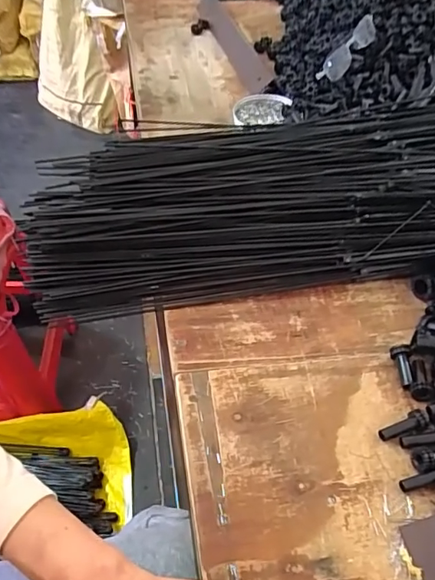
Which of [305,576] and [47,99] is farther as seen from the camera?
[47,99]

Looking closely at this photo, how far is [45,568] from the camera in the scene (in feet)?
1.022

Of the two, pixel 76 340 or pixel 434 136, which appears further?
pixel 76 340

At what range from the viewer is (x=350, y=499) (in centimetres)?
37.0

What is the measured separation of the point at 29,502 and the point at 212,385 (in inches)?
6.92

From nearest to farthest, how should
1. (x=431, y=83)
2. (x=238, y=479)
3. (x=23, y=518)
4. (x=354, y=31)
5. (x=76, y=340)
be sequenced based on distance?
(x=23, y=518), (x=238, y=479), (x=431, y=83), (x=354, y=31), (x=76, y=340)

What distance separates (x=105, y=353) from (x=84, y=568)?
3.311 feet

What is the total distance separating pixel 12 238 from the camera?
3.262ft

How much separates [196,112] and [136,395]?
72.8 centimetres

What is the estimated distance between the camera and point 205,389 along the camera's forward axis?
1.406ft

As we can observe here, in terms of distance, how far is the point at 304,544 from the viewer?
0.344 m

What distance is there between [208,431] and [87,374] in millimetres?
936

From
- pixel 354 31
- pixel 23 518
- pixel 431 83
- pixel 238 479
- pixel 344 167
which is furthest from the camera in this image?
pixel 354 31

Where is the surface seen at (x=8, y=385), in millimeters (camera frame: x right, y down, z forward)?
(-441, 205, 1002)

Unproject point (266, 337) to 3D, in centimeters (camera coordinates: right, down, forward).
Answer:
(4.3, 4.8, 46.9)

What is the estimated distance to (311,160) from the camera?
1.788 feet

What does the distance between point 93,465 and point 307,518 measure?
0.844 meters

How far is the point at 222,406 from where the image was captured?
416 millimetres

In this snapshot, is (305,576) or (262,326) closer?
(305,576)

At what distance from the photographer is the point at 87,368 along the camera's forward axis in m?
1.274

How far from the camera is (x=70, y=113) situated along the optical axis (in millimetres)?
1948

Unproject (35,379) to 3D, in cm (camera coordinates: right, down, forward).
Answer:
(-39.7, 19.9, 104.2)

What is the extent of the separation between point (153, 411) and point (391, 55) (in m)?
0.858
